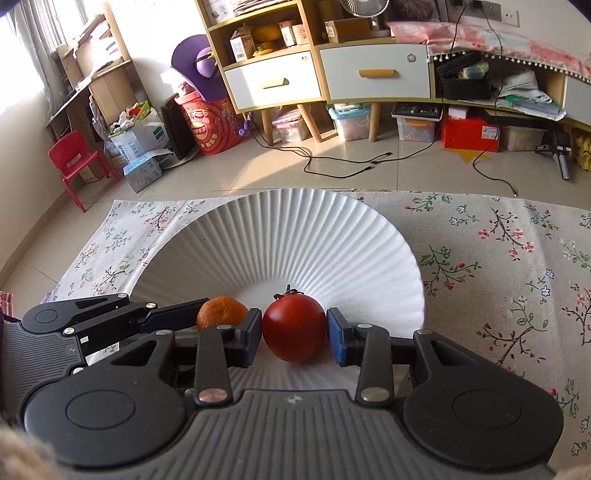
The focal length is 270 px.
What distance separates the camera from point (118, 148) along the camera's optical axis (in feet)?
4.154

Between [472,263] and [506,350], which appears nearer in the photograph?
[506,350]

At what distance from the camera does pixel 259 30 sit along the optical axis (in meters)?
0.816

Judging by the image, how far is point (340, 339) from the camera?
100mm

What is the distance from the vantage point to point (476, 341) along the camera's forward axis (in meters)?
0.140

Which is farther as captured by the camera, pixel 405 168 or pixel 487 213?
pixel 405 168

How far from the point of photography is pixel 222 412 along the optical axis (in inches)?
1.83

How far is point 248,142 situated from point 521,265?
1245mm

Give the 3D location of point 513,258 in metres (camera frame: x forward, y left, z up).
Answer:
(0.165, -0.173, -0.006)

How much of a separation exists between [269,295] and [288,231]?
0.053 metres

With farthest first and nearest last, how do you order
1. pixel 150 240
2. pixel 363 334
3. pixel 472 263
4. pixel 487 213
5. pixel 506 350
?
pixel 150 240 → pixel 487 213 → pixel 472 263 → pixel 506 350 → pixel 363 334

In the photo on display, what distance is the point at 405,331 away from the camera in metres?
0.127

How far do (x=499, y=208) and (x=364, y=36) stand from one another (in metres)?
0.828

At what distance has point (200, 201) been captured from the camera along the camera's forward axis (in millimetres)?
334

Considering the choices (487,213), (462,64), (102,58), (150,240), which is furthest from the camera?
(102,58)

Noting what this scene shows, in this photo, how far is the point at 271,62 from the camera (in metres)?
0.810

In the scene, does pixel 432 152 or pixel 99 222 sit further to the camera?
pixel 99 222

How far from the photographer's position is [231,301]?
17.3 centimetres

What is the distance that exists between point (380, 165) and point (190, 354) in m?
0.895

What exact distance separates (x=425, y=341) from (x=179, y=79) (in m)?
1.431

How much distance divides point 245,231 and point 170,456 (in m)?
0.202

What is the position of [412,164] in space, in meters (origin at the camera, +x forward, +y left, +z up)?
(0.823, -0.395, 0.290)

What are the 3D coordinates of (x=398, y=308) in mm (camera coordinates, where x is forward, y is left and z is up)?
(140, -57, -31)
